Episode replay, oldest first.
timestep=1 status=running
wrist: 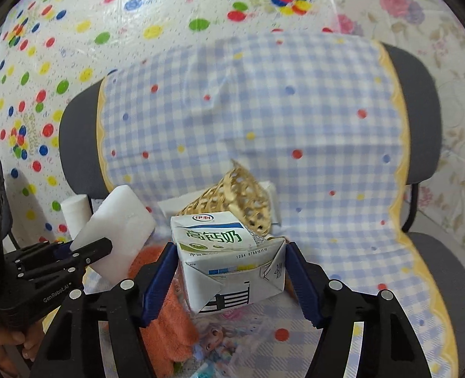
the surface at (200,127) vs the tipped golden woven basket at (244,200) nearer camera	The tipped golden woven basket at (244,200)
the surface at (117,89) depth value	295 mm
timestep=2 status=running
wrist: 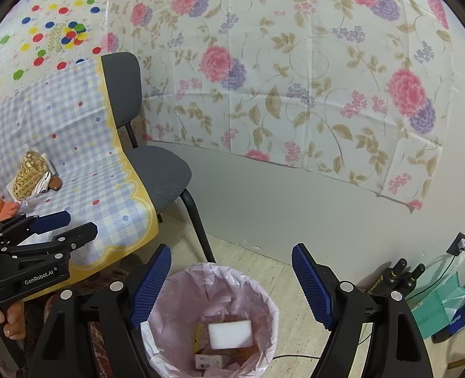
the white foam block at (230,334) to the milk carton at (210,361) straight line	91 mm
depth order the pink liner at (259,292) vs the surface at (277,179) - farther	The surface at (277,179)
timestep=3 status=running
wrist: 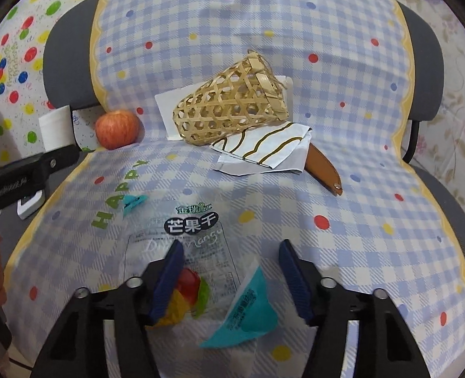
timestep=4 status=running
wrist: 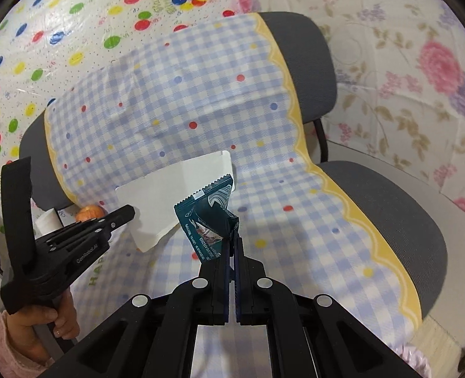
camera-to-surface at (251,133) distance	372 mm
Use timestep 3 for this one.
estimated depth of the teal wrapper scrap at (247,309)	88 mm
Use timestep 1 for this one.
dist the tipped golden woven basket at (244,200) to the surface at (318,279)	158 mm
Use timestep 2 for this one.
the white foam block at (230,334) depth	372 mm
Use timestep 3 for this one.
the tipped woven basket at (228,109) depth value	199 mm
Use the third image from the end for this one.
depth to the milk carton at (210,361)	319 mm
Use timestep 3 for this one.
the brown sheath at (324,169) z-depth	190 mm
